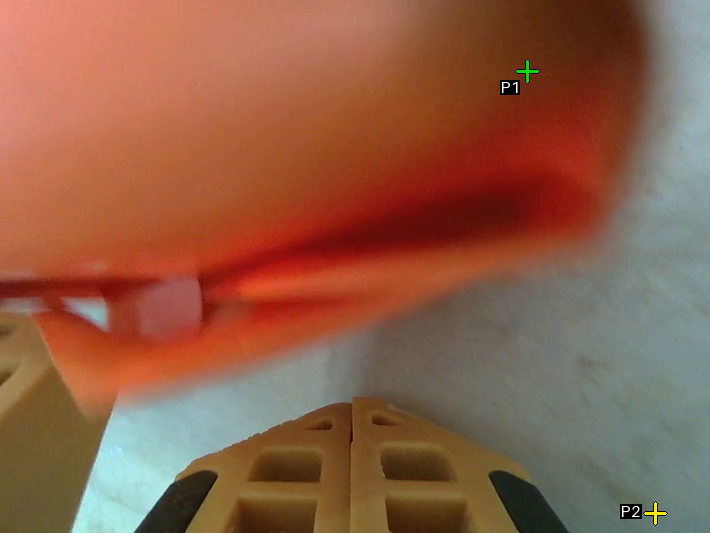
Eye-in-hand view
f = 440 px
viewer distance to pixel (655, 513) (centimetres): 7
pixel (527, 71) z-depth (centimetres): 8
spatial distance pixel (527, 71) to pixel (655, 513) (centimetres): 7
